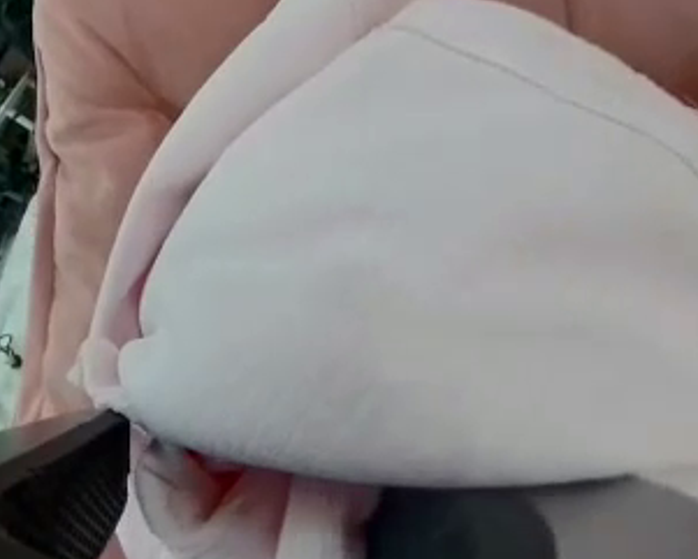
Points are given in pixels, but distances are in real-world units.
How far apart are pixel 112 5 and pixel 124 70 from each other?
4.1 centimetres

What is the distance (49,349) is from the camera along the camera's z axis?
17.0cm

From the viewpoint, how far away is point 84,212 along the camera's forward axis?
168mm

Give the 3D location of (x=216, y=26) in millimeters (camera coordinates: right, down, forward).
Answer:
(-64, -141, 156)

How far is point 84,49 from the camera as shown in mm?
139

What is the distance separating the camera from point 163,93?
168 millimetres

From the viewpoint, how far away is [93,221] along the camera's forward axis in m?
0.169

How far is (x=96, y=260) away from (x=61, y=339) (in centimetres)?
5.9

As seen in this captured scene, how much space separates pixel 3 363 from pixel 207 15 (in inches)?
38.30

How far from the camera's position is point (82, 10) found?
129mm

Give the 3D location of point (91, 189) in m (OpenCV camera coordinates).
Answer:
(-0.151, -0.054, 0.166)

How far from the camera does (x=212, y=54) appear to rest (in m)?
0.163

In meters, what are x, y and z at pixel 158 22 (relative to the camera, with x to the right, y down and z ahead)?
(-0.096, -0.146, 0.145)

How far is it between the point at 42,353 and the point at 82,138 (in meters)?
0.149

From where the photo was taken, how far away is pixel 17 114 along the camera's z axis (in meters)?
2.126

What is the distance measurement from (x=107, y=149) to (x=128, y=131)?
17 mm

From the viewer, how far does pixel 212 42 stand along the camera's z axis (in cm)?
16.0

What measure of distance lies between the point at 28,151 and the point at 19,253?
2944 mm
